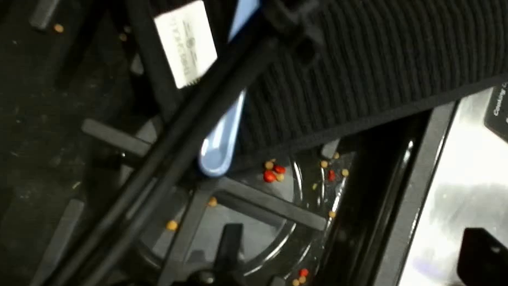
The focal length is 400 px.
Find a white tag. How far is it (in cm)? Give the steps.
Position in the image: (181, 23)
Endpoints: (165, 52), (211, 35)
Size in the image = sqrt((211 - 165)^2 + (52 - 35)^2) = 49 px
Physical size ≈ 2.8 cm
Depth = focal length * physical size / size in the image = 400 * 2.8 / 49 = 22.9 cm
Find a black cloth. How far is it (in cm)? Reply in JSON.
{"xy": [415, 53], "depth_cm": 25.0}
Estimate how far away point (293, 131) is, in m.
0.23
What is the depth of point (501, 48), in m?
0.26
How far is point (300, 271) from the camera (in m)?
0.30
